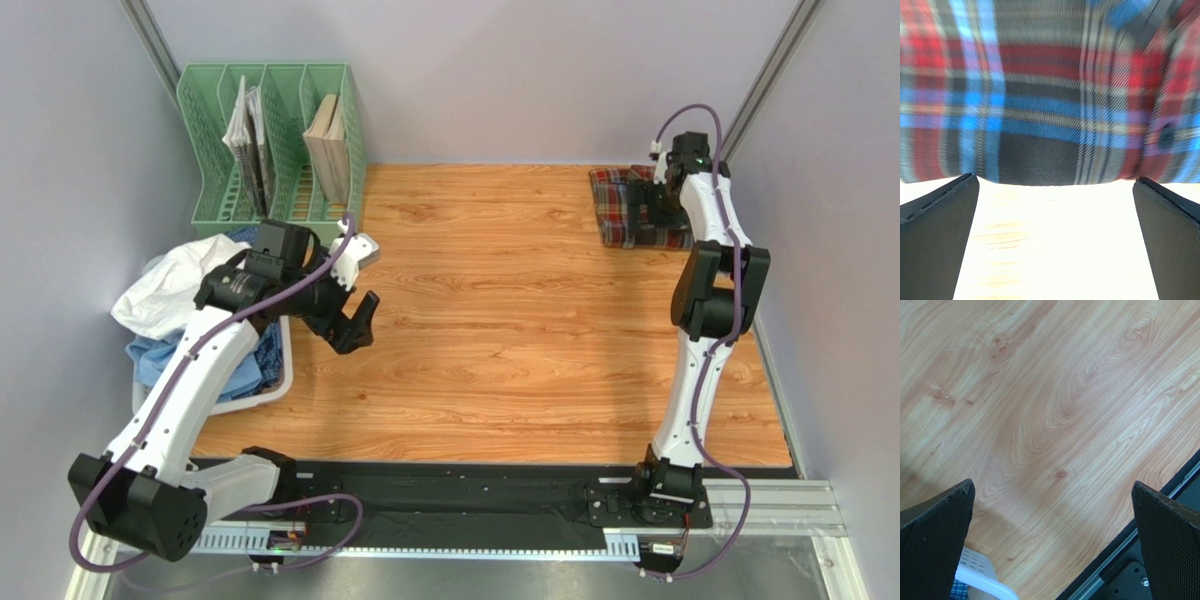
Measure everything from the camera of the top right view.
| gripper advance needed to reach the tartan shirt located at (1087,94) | 4.4 cm |
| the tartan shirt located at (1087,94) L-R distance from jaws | Right: 1.9 cm |
